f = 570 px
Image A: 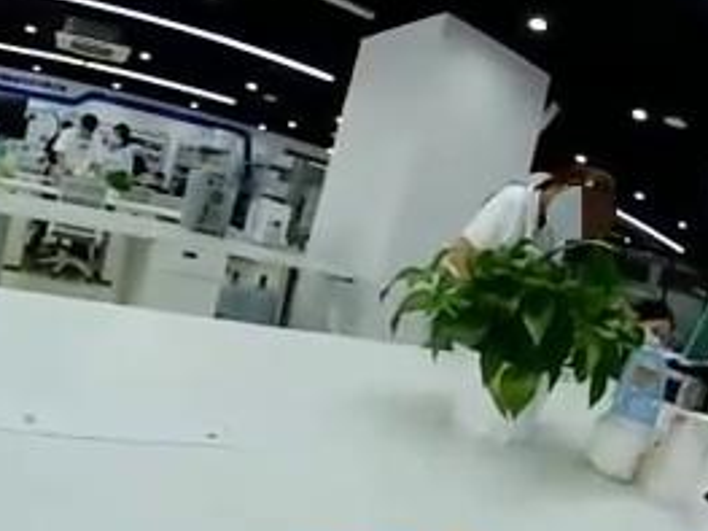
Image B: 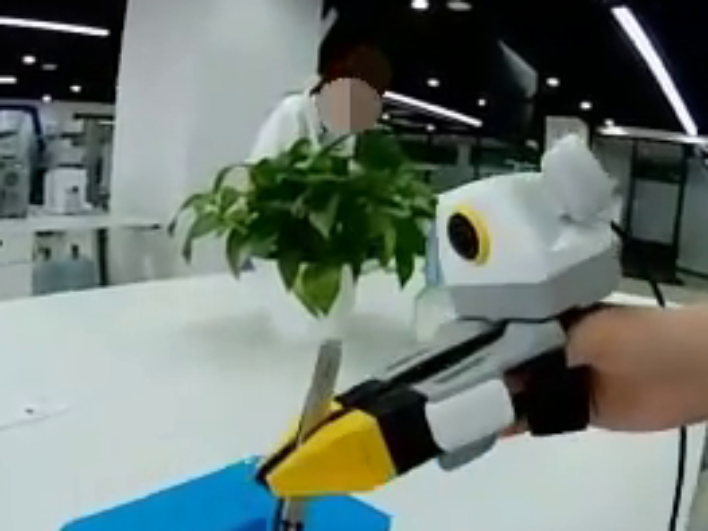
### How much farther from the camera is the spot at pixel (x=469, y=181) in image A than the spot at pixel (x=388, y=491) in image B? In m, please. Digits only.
2.89

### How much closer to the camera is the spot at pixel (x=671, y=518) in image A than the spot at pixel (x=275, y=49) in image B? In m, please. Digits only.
2.64

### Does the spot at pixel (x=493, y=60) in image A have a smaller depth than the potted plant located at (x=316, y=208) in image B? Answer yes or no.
No.

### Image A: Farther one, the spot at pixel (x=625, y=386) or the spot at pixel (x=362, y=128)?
spot at pixel (x=362, y=128)

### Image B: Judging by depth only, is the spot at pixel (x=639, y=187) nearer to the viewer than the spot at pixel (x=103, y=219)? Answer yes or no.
No.

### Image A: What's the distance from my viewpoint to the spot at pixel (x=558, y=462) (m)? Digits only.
0.79

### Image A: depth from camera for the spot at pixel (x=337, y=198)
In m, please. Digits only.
3.78

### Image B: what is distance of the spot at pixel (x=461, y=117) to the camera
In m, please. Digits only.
5.19

